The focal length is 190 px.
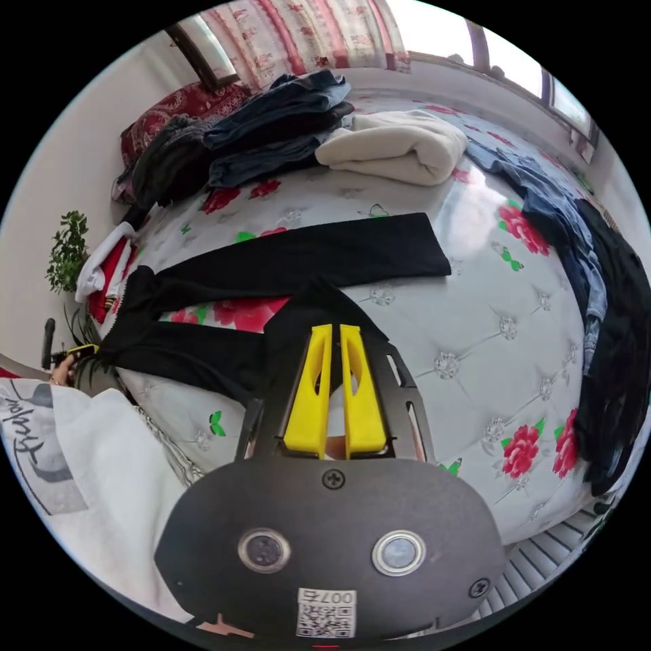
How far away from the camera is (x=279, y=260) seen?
0.31 metres

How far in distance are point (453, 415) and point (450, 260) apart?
9.15 inches

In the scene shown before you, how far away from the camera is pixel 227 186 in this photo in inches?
16.41

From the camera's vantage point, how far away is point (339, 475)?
0.152 feet

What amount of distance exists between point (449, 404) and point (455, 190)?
1.446ft

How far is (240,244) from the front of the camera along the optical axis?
13.77 inches

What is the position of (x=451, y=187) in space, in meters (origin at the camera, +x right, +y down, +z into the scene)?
(0.281, -0.326, 0.301)

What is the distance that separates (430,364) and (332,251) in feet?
0.74

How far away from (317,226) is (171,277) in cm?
36.6

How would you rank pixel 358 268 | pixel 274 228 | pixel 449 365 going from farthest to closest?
pixel 274 228, pixel 358 268, pixel 449 365

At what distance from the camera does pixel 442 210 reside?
286mm

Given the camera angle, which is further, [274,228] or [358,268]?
[274,228]

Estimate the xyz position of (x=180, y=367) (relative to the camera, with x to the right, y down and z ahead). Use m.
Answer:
(-0.269, 0.066, 0.285)

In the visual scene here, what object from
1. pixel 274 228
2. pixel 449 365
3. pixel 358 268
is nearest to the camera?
pixel 449 365

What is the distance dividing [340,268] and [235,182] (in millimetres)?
460

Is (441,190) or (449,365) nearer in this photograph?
(449,365)

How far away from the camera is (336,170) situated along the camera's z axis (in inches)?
14.75

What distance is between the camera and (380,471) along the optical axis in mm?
45

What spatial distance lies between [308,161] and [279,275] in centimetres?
35.7

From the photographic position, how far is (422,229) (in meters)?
0.27

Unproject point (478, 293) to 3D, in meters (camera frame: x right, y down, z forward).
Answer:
(0.231, -0.058, 0.233)

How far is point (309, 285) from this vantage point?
0.28 m
